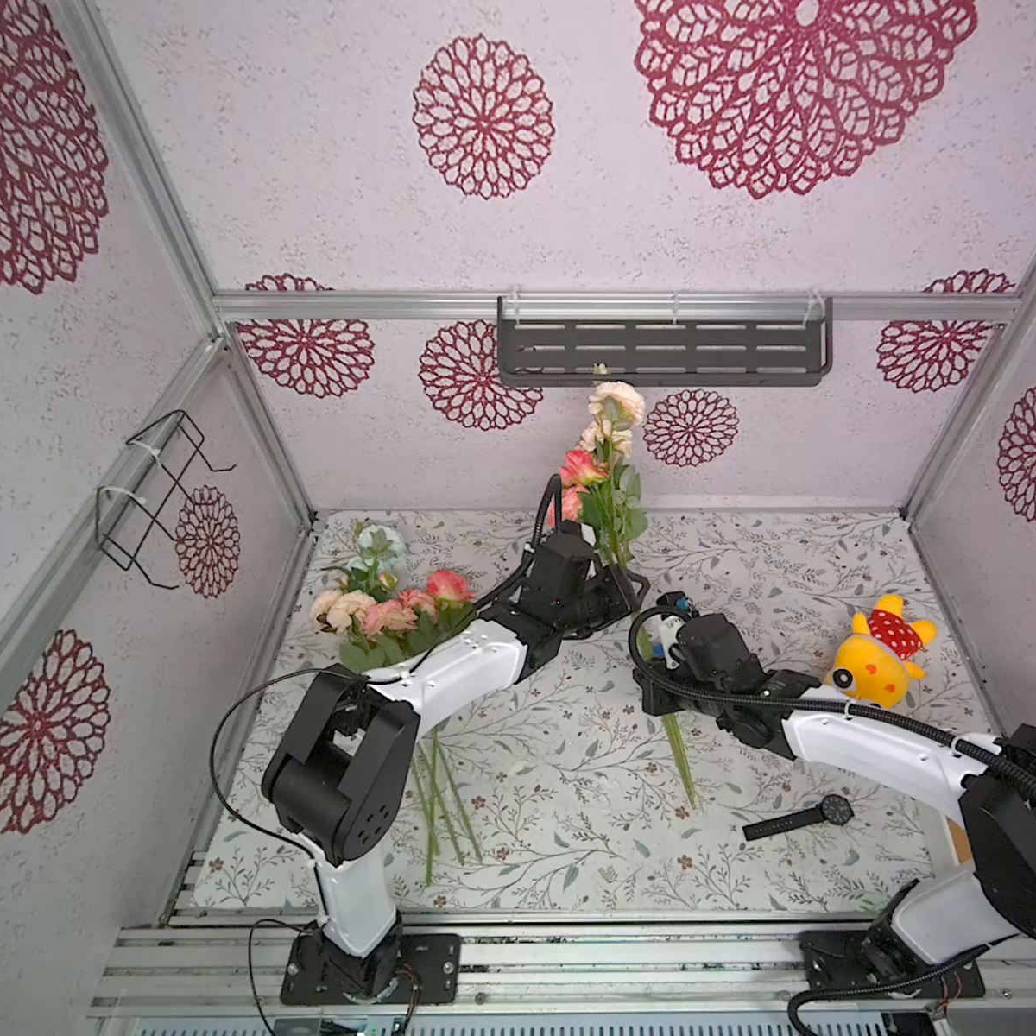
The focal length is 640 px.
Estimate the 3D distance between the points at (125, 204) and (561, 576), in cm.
71.2
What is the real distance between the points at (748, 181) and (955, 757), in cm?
74.2
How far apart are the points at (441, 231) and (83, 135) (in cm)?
40.2
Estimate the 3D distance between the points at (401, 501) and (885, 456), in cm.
91.9
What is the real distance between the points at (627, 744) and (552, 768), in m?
0.114
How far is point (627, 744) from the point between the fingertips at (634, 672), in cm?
12.5
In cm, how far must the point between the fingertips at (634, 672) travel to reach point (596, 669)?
14.9
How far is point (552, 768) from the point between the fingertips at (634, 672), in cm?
18.6
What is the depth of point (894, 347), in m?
1.026
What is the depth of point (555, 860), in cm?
84.2
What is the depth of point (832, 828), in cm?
86.0
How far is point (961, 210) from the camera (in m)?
0.867
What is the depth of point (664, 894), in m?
0.812
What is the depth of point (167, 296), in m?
0.879
